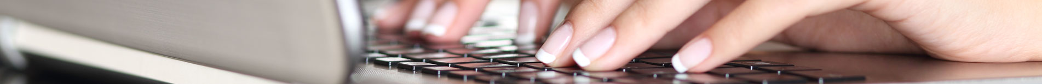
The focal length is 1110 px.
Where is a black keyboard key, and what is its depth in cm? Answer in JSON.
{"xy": [733, 72], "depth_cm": 29.5}
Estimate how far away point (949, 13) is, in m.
0.348
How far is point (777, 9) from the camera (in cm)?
33.1
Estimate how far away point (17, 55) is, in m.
0.347
